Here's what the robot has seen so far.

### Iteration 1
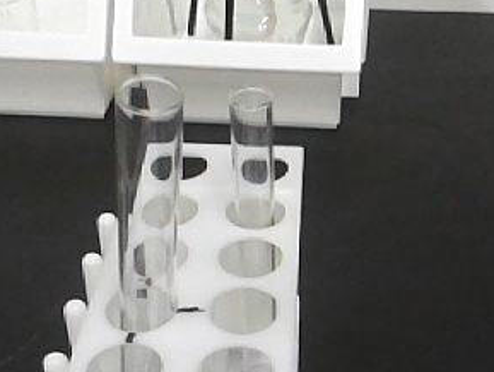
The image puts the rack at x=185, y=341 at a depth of 10.6 inches.
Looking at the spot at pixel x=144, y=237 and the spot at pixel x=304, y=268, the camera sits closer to the spot at pixel x=144, y=237.

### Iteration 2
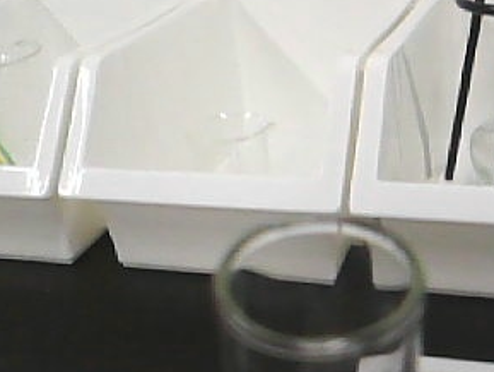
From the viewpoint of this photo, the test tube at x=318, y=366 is 3.3 inches away.
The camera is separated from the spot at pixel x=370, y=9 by 22.9 inches.
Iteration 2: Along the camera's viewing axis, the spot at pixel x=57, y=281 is 19.0 inches out.
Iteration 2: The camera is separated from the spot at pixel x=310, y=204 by 15.7 inches.
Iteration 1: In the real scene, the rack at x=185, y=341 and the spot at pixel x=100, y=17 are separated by 12.6 inches, point to point.
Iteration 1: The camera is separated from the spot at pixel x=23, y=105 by 23.2 inches.
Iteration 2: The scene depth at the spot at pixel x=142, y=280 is 18.6 inches.
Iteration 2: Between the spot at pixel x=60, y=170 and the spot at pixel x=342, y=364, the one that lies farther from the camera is the spot at pixel x=60, y=170.
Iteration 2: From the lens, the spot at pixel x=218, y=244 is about 17.9 inches away.
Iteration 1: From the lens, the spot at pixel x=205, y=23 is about 26.7 inches away.
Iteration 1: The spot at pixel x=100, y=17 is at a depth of 21.3 inches.
